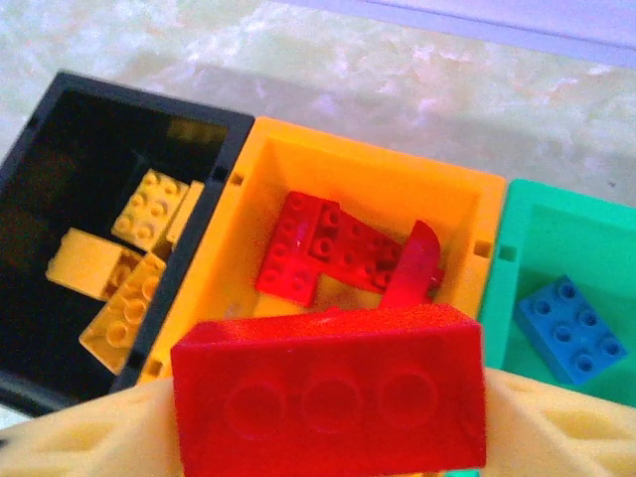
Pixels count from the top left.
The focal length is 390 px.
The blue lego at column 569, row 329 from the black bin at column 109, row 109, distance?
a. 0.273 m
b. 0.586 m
a. 0.273 m
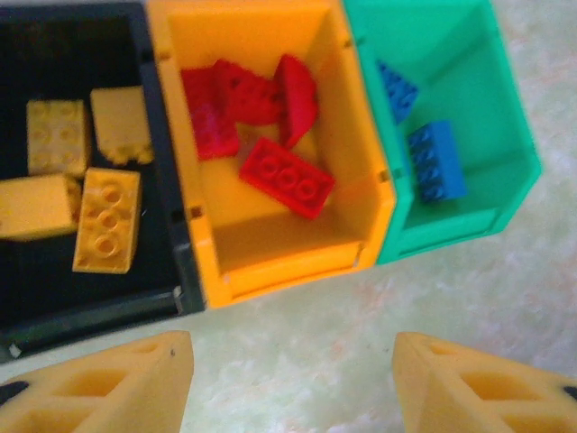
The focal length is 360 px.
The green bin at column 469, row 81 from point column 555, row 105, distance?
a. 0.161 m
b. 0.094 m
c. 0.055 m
a. 0.161 m
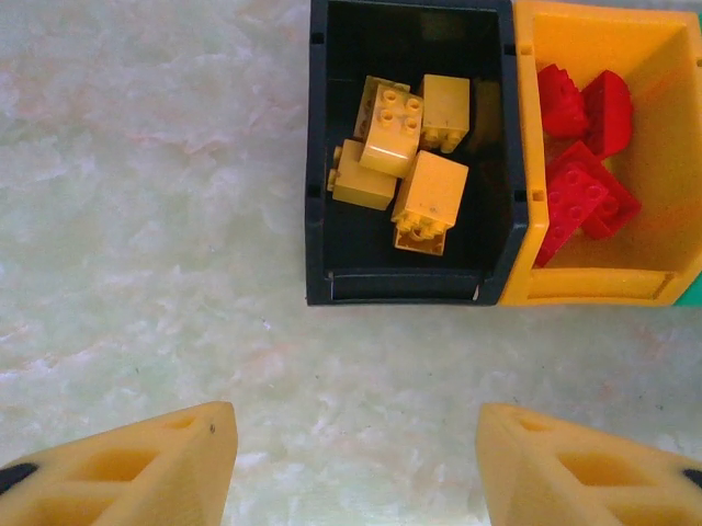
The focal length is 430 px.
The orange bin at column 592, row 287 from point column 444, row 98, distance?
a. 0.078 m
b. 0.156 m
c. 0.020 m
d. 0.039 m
b. 0.156 m
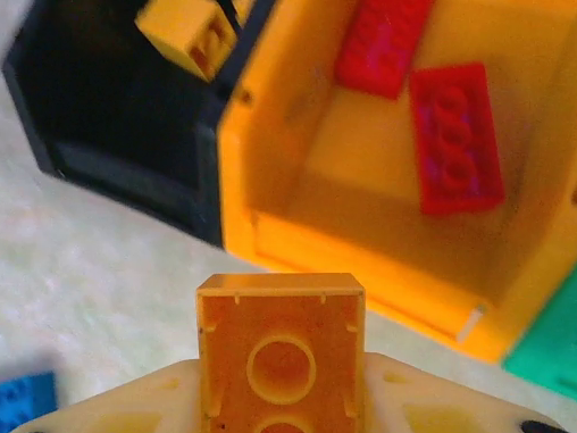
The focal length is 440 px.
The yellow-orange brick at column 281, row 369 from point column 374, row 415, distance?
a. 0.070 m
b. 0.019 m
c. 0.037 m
b. 0.019 m
